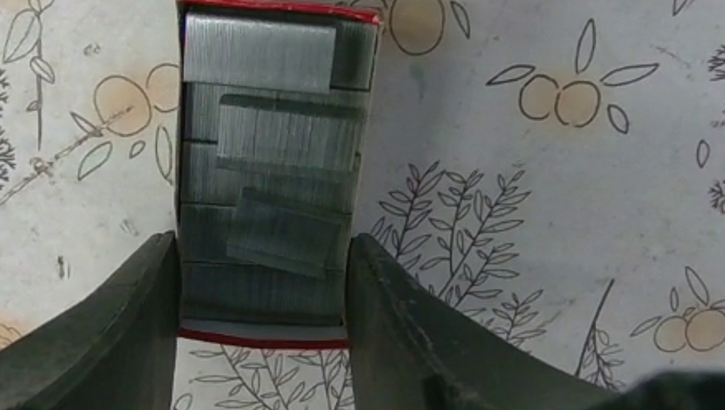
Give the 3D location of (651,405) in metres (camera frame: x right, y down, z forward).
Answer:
(0.014, 0.010, 0.037)

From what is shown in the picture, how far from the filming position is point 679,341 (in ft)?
0.559

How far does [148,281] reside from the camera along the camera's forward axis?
10.8 centimetres

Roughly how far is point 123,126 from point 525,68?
0.082 meters

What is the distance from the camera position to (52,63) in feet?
0.445

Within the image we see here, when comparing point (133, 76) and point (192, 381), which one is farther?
point (192, 381)

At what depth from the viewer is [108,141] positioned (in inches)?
5.59

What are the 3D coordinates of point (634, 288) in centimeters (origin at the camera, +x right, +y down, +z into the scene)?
(5.8, 1.8, 16.5)

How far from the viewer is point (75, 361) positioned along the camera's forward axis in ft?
0.258

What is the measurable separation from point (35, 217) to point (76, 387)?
8.9cm

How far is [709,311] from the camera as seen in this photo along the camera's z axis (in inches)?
6.63

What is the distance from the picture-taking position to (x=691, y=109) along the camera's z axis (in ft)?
0.499

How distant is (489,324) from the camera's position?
164 millimetres

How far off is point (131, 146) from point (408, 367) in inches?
3.40

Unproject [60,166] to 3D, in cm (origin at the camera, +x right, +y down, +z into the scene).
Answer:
(-6.3, -0.8, 14.3)

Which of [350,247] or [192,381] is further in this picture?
[192,381]

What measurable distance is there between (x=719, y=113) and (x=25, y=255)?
5.80 inches

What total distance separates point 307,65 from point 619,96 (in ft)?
0.218

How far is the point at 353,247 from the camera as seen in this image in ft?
0.449

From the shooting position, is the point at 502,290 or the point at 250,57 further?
the point at 502,290

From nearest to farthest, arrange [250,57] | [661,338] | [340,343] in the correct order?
[250,57], [340,343], [661,338]

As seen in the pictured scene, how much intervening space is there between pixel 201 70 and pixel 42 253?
0.198 feet

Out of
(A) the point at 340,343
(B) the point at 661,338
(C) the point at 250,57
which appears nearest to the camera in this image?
(C) the point at 250,57
